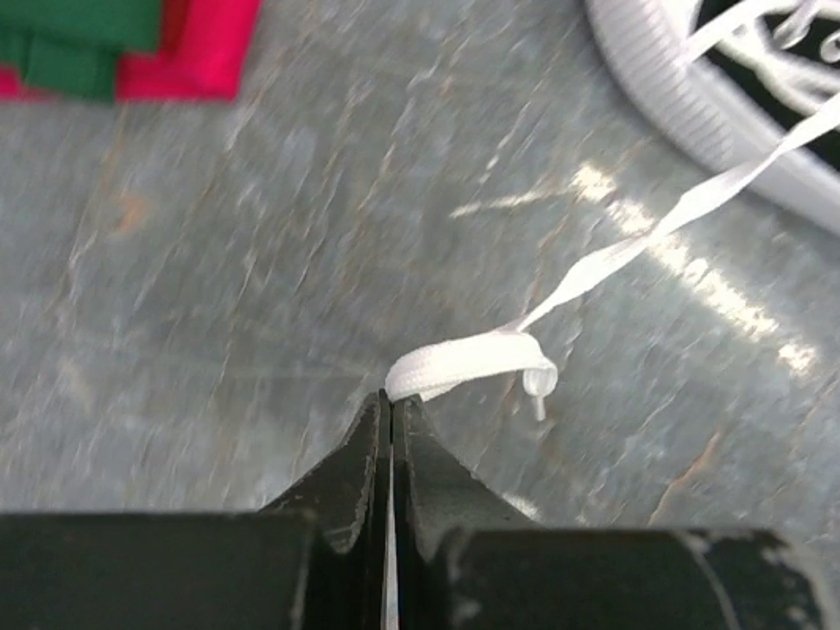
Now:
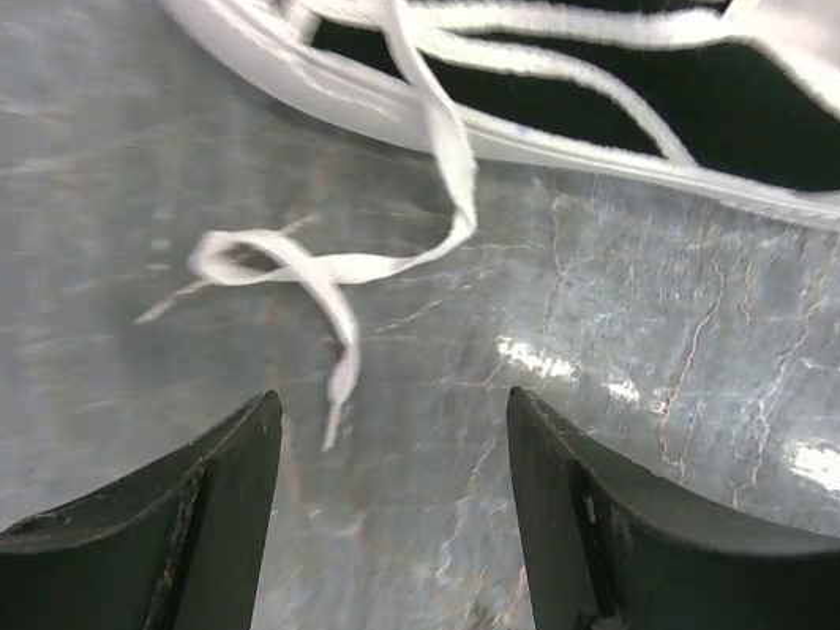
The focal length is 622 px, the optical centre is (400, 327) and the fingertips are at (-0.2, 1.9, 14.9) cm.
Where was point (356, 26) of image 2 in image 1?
[734, 58]
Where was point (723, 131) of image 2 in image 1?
out of view
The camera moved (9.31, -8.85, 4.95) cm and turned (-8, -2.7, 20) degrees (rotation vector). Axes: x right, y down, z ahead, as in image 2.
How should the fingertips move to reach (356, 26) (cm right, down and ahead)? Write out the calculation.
Same point in image 1: (734, 58)
Lens distortion: small
With the camera's turn undone = (734, 58) rotated by (8, 2.7, -20) degrees = (662, -178)
Shift in x = 662 − 356 = 306 px
Pixels from centre = 662 − 400 = 262 px
Depth = (focal length × move right − pixels from centre × move ahead) ÷ shift = (622 × 9.31 − 262 × 4.95) ÷ 306 = (5790.82 − 1296.9) ÷ 306 = 4493.92 ÷ 306 = 14.7 cm
Right of the camera = (x − centre x) × depth ÷ focal length = (356 − 400) × 14.7 ÷ 622 = -1.0 cm
Down from the camera = (y − centre y) × depth ÷ focal length = (26 − 327) × 14.7 ÷ 622 = -7.1 cm
From the fingertips = (right, down, depth) − fingertips = (-1.0, -7.1, 14.7) − (-0.2, 1.9, 14.9) = (-0.8, -9.0, -0.2) cm
Between the fingers? no
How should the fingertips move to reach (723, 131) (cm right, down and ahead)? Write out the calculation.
Same point in image 1: out of view, so can't triangulate
Depth by eye ≈ 13.3 cm
Right of the camera = (x − centre x) × depth ÷ focal length = (723 − 400) × 13.3 ÷ 622 = 6.9 cm
Down from the camera = (y − centre y) × depth ÷ focal length = (131 − 327) × 13.3 ÷ 622 = -4.2 cm
From the fingertips = (right, down, depth) − fingertips = (6.9, -4.2, 13.3) − (-0.2, 1.9, 14.9) = (7.1, -6.1, -1.6) cm
Between the fingers? no
